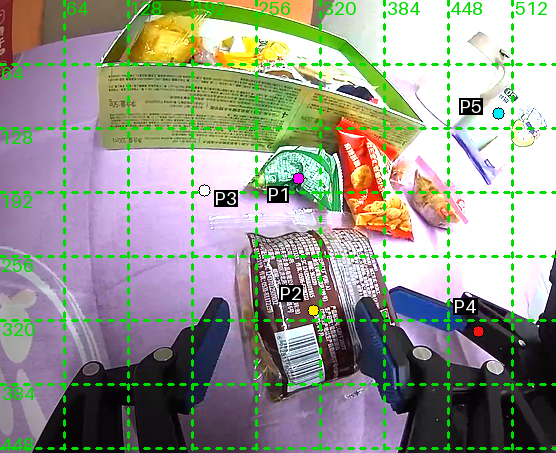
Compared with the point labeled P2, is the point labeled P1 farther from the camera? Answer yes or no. Yes.
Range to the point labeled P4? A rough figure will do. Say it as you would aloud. Twelve centimetres.
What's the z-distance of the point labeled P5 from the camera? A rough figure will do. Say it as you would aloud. Thirty-six centimetres.
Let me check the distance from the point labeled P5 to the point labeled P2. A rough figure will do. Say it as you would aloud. Fifty-eight centimetres.
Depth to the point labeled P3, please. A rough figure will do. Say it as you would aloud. Sixteen centimetres.
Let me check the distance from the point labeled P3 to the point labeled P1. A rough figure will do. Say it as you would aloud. Six centimetres.
